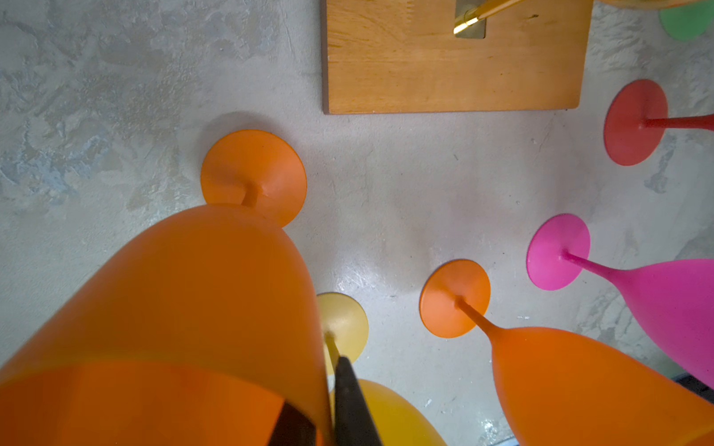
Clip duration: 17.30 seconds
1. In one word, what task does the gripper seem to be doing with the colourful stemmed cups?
Grasping
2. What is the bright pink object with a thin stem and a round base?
A plastic wine glass
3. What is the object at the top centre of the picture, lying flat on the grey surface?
It is a wooden block or board with a hole in it.
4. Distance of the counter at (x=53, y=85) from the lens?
Approx. 16.4 cm
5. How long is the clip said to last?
17.30 seconds
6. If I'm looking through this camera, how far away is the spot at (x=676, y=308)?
Approx. 22.1 cm
